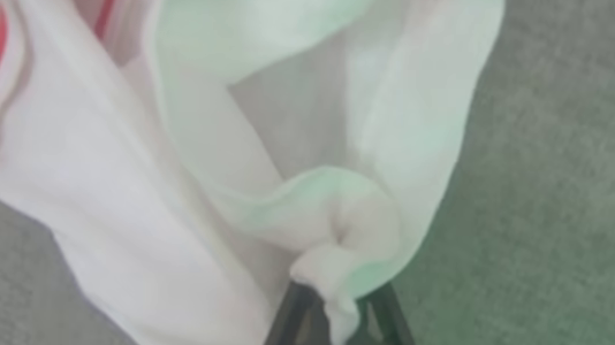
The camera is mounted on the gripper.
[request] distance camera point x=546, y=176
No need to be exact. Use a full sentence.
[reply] The camera depth at point x=546, y=176 is 115 mm.
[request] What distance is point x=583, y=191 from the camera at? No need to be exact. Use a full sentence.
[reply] The photo places point x=583, y=191 at a depth of 113 mm.
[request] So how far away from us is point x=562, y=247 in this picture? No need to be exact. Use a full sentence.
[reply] From the viewpoint of this photo, point x=562, y=247 is 115 mm away.
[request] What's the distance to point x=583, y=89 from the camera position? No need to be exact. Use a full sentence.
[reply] From the viewpoint of this photo, point x=583, y=89 is 113 mm away.
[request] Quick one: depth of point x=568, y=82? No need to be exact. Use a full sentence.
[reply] Along the camera's viewing axis, point x=568, y=82 is 114 mm out.
